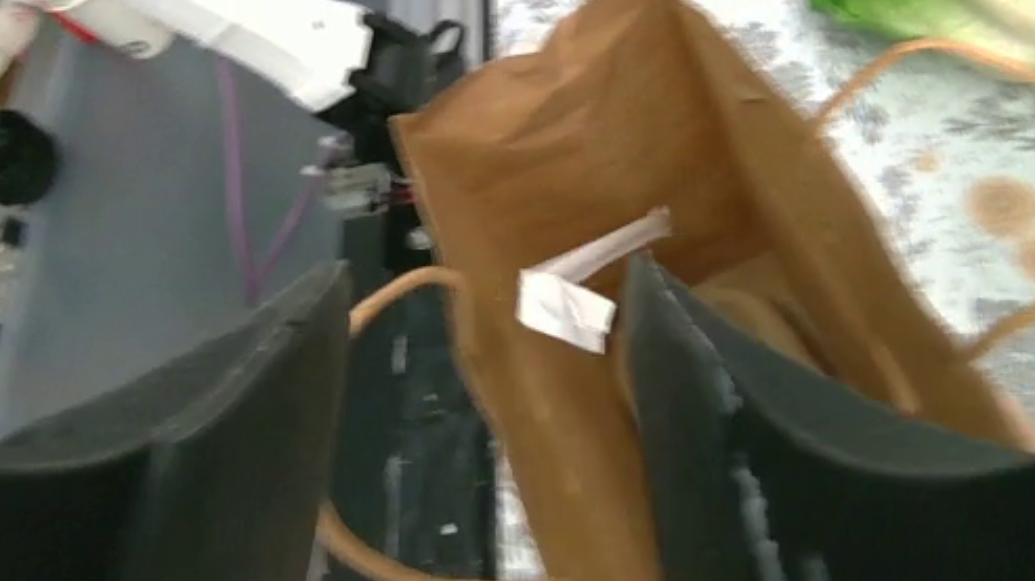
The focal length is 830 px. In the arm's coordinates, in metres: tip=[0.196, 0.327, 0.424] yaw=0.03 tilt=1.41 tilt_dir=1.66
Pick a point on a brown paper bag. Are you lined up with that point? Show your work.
Brown paper bag: at (637, 114)
Spot straight below the gripper: (739, 537)
Gap right in the picture ≈ 0.006 m (as if seen from straight overhead; perspective puts the point's pixel left of the landing spot)
Gap up in the picture ≈ 0.131 m
Picture right, in the arm's axes = (cos(yaw), sin(yaw)) = (cos(0.03), sin(0.03)) = (1.000, 0.030)
Picture up, in the arm's axes = (-sin(yaw), cos(yaw)) = (-0.030, 1.000)
Move = gap right * picture right + gap up * picture up = 0.006 * (1.000, 0.030) + 0.131 * (-0.030, 1.000) = (0.002, 0.131) m
Target = tip + move = (0.196, 0.327) + (0.002, 0.131) = (0.198, 0.458) m
Distance to move = sqrt(0.002^2 + 0.131^2) = 0.131 m
Lined up (within 0.02 m)? 0.131 >= 0.02, so no
